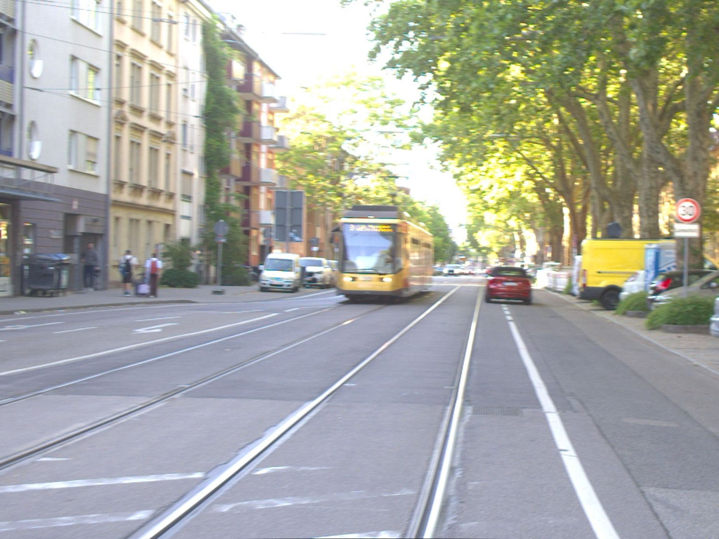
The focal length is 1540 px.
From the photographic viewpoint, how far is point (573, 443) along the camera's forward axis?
44.6 ft

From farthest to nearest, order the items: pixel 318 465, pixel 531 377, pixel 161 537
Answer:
1. pixel 531 377
2. pixel 318 465
3. pixel 161 537

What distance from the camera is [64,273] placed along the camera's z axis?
50585mm

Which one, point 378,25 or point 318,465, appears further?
point 378,25

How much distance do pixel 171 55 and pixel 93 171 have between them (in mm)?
15255

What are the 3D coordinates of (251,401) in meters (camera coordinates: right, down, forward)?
(-1.15, 1.40, 16.43)

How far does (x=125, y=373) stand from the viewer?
20.0 metres

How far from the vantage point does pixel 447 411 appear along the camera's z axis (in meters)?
16.0

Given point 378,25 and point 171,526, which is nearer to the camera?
point 171,526

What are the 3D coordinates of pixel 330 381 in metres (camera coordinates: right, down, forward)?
(-0.36, 1.41, 19.41)

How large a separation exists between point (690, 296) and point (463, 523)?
107 ft

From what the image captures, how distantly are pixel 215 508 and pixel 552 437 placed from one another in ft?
16.9

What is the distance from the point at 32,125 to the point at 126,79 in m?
13.6

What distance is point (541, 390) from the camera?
18690 mm

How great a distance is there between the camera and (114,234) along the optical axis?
204ft

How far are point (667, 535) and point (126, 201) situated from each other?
182 ft

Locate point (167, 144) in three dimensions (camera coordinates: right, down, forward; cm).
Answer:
(-889, -577, 7150)

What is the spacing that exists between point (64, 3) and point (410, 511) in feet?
154

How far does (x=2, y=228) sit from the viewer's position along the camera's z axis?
48.2m

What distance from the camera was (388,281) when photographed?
53.4 meters

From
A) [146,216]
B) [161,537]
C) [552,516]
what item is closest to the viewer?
[161,537]

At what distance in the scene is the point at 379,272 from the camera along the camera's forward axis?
53595mm

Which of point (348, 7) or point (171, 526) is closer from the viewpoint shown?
point (171, 526)
